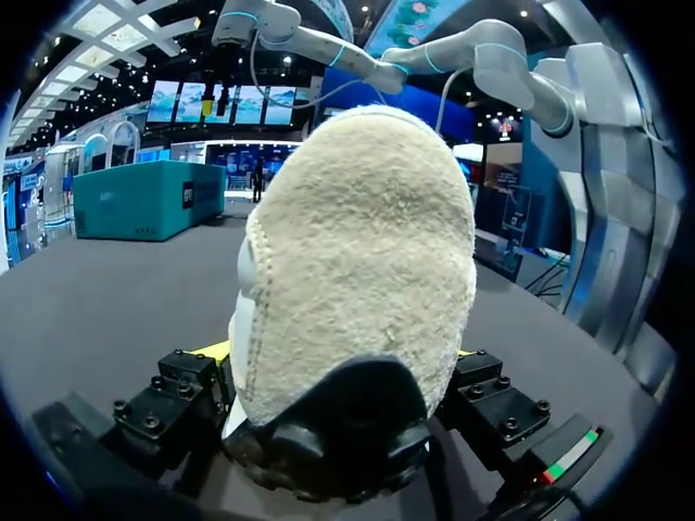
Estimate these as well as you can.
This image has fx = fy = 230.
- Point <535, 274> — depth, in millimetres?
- Its depth is about 790 millimetres.
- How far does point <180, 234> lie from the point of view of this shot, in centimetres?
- Estimated at 35.6 centimetres.
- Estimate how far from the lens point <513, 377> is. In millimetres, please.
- 120 millimetres or so.
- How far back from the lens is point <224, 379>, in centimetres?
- It's roughly 7.2 centimetres from the lens.
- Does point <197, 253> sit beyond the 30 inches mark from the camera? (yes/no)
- No.
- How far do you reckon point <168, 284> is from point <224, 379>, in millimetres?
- They're about 181 millimetres apart.
